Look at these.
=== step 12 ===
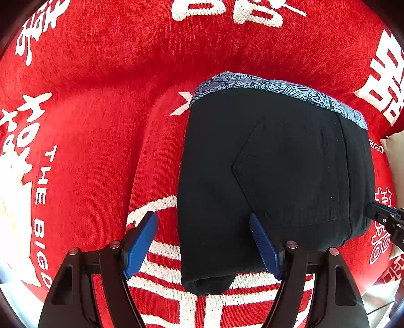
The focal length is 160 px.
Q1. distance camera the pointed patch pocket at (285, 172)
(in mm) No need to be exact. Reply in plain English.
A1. The depth is 116 mm.

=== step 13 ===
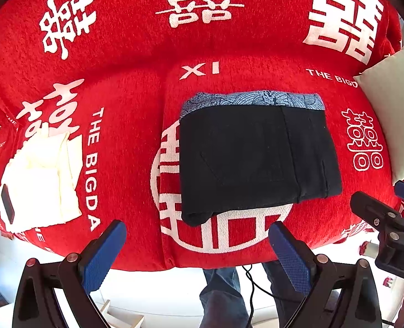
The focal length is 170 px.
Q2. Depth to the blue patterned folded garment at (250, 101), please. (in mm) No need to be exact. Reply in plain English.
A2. About 269 mm from the camera.

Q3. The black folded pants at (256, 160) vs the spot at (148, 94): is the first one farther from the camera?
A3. No.

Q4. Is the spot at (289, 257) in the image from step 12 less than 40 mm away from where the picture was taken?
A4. No.

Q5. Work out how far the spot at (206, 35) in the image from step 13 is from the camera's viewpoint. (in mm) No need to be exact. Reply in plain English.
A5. I'd estimate 336 mm.

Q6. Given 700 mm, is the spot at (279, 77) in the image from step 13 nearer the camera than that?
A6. Yes.

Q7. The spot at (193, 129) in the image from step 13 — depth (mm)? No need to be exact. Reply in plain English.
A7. 272 mm from the camera.

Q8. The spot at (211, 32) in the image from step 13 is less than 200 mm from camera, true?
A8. No.

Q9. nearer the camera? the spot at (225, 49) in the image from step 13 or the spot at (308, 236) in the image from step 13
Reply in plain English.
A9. The spot at (308, 236) in the image from step 13, by the look of it.

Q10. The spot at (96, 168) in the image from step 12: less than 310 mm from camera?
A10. Yes.

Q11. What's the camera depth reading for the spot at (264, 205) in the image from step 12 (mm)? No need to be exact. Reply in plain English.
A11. Close to 110 mm.

